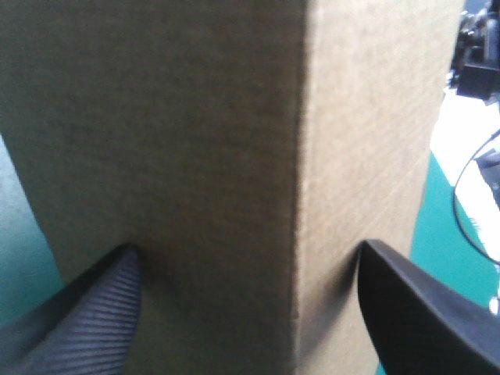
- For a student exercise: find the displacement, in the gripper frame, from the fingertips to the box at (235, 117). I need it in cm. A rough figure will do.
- Go 0 centimeters to the left, 5 centimeters up and 2 centimeters back.
